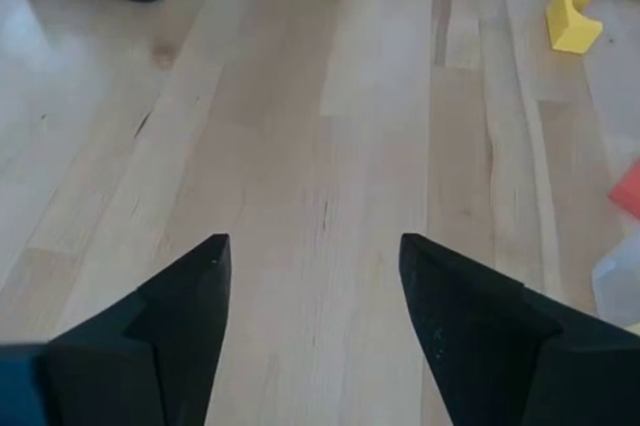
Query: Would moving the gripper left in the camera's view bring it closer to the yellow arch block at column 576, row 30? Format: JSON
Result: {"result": "no"}
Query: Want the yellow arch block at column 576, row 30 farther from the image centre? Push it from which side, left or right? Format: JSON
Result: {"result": "left"}
